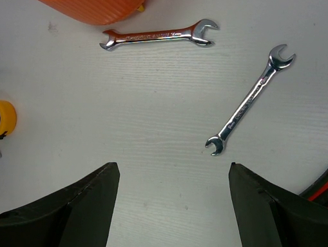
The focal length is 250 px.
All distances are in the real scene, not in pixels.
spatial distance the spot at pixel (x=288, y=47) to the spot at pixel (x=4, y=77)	0.398 m
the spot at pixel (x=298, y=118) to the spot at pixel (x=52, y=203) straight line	0.240 m
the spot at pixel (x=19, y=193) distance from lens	0.388 m
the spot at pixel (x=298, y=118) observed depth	0.249 m
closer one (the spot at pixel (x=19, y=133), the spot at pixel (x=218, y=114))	the spot at pixel (x=218, y=114)
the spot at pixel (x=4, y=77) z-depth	0.398 m
